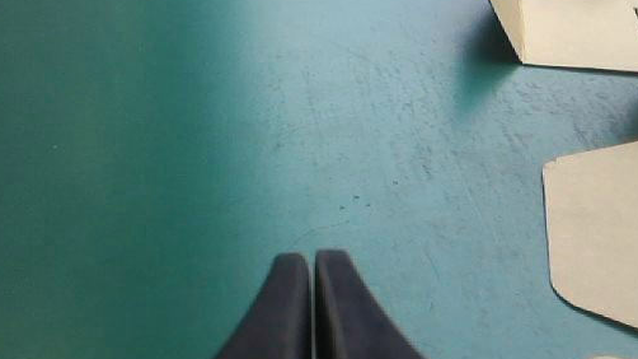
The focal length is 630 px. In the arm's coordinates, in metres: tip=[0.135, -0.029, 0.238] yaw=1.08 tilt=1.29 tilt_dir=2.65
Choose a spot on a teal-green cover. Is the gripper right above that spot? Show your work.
Teal-green cover: pixel (156, 113)
Spot straight below the gripper: below the image
Error right in the image ≈ -0.115 m
Error up in the image ≈ 0.333 m
Image right, in the arm's axes = (cos(yaw), sin(yaw)) = (cos(1.08), sin(1.08)) = (0.471, 0.882)
Image up, in the arm's axes = (-sin(yaw), cos(yaw)) = (-0.882, 0.471)
Move = error right · image right + error up · image up = -0.115 · (0.471, 0.882) + 0.333 · (-0.882, 0.471) = (-0.348, 0.055) m
New position = tip + move = (0.135, -0.029) + (-0.348, 0.055) = (-0.213, 0.026) m
Distance to move = √((-0.348)² + 0.055²) = 0.352 m
Lined up (within 0.02 m)? 0.352 ≥ 0.02, so no
